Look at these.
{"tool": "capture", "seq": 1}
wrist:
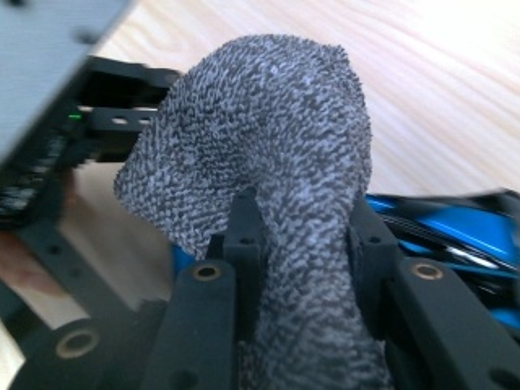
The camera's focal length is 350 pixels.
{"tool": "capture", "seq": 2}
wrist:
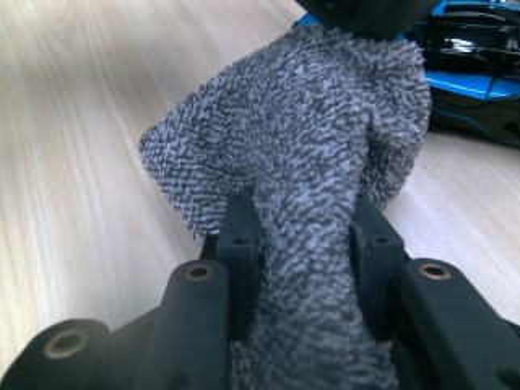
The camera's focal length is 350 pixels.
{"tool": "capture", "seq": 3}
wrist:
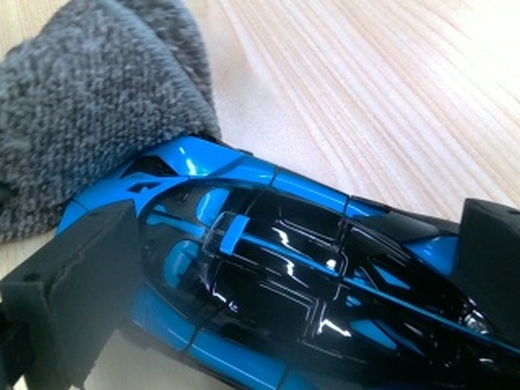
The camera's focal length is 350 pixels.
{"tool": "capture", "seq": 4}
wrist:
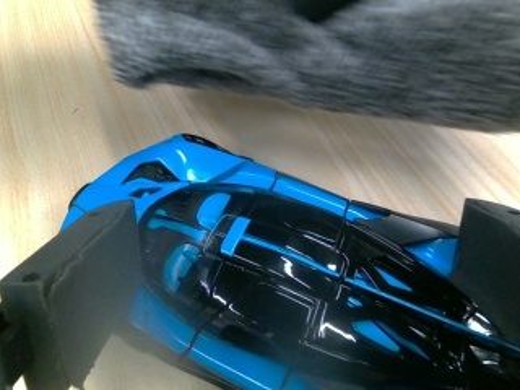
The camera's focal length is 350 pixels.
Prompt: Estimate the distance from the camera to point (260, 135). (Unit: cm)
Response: 15.3 cm

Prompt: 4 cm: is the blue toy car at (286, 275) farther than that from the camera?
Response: Yes

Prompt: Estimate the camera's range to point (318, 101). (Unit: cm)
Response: 11.4 cm

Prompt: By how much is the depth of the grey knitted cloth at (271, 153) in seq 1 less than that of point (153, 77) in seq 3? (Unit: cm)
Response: 2.7 cm

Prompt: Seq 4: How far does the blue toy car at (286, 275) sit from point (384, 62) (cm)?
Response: 6.7 cm

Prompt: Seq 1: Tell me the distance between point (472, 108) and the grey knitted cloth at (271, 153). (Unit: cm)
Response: 16.3 cm

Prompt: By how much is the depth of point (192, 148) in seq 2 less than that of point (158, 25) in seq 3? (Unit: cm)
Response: 2.0 cm

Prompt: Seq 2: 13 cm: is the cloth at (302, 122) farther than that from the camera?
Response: No

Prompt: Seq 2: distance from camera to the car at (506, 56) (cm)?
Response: 12.1 cm

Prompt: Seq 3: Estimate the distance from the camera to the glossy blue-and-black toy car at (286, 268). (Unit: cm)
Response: 8.1 cm

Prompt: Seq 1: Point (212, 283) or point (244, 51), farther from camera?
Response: Point (244, 51)

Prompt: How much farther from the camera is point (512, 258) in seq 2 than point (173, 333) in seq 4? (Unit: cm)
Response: 3.7 cm

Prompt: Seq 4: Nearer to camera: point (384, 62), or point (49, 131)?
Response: Point (384, 62)

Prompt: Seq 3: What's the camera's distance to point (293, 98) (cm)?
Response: 16.0 cm

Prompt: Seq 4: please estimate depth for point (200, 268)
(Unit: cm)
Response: 8.5 cm

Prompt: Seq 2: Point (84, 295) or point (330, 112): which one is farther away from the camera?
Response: Point (84, 295)

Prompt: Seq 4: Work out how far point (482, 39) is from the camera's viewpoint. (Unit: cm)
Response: 9.0 cm

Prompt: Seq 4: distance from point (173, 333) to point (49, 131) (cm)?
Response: 12.0 cm

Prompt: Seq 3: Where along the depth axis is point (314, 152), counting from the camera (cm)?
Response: 14.6 cm

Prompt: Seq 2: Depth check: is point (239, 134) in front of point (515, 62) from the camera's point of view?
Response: Yes

